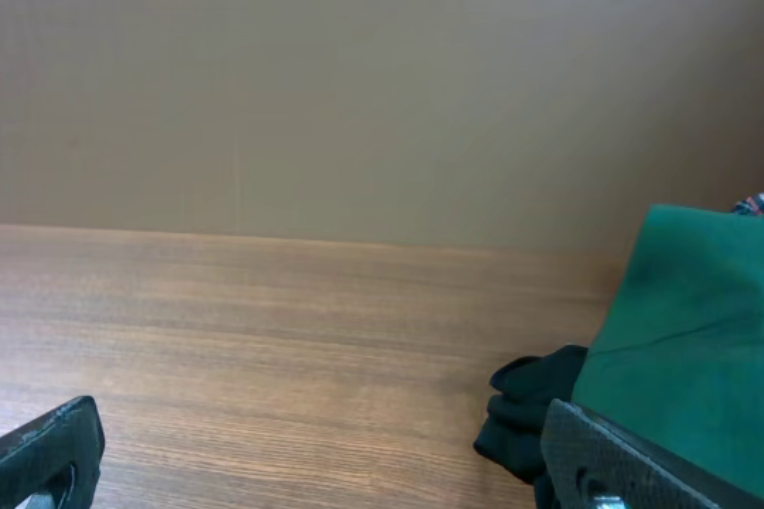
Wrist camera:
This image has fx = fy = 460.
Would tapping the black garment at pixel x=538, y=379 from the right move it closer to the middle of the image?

yes

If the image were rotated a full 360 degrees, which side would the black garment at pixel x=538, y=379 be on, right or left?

right

